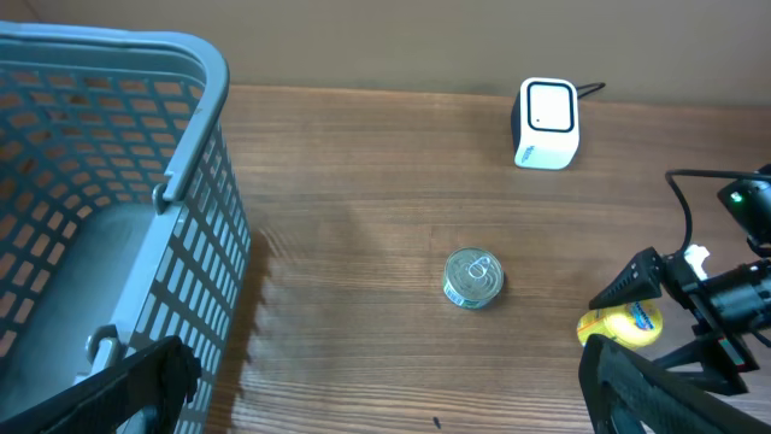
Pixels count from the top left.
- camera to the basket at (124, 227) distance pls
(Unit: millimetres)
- 524 millimetres
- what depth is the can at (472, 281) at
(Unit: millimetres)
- 496 millimetres
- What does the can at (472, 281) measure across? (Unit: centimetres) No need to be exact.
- 8 centimetres
